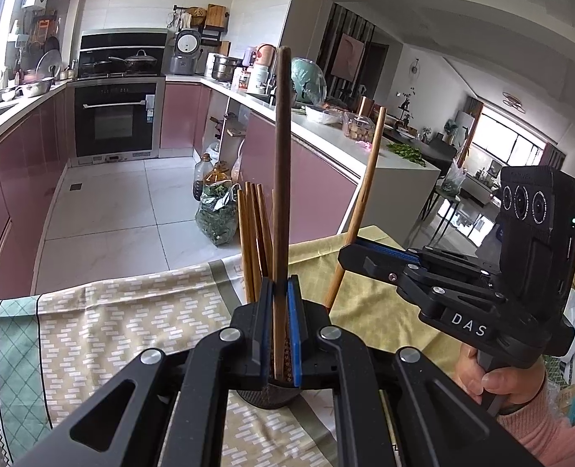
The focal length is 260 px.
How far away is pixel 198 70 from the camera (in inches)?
82.53

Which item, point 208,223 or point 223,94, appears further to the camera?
point 223,94

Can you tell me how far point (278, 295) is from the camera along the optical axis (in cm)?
12.1

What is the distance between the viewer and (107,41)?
1422mm

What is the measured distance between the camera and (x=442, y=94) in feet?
15.17

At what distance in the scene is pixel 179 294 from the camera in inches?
12.88

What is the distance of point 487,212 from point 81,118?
19.342 feet

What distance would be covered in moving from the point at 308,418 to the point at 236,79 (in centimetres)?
204.1

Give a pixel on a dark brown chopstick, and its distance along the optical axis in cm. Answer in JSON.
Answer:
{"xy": [281, 157], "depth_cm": 8.9}

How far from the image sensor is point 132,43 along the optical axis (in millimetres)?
1570

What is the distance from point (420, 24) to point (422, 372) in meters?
4.25

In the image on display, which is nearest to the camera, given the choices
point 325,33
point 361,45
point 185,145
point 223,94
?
point 223,94

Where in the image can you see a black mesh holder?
(270, 397)

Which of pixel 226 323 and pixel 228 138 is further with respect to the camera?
pixel 228 138

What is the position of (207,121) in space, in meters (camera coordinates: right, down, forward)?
(-0.669, -0.939, 1.941)

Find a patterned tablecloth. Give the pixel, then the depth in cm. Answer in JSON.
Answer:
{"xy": [109, 324], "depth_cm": 25.0}

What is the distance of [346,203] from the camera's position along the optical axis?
846mm

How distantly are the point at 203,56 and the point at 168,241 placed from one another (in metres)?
2.03

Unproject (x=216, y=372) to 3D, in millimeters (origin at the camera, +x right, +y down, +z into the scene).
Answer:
(-20, 40, 63)

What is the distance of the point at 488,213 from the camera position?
366.4 centimetres
